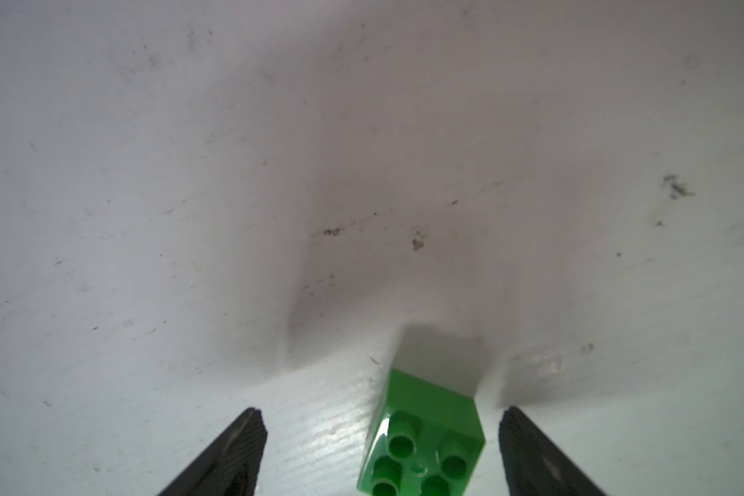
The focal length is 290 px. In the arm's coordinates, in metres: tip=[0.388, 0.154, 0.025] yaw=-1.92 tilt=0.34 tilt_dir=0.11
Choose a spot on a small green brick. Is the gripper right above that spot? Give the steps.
Small green brick: at (422, 445)
Spot straight below the gripper: (384, 423)
Offset right in the image ~ 0.012 m
Offset up in the image ~ -0.003 m
Image right, in the arm's axes = (cos(yaw), sin(yaw)) = (cos(-1.92), sin(-1.92)) = (-0.342, -0.940)
Image up, in the arm's axes = (-sin(yaw), cos(yaw)) = (0.940, -0.342)
Move = offset right * image right + offset up * image up = 0.012 * (-0.342, -0.940) + (-0.003) * (0.940, -0.342) = (-0.007, -0.010) m
New position = tip + move = (0.388, 0.154) + (-0.007, -0.010) = (0.381, 0.144) m
Distance to move = sqrt((-0.007)**2 + (-0.010)**2) = 0.012 m
Lined up (within 0.02 m)? 0.012 < 0.02, so yes
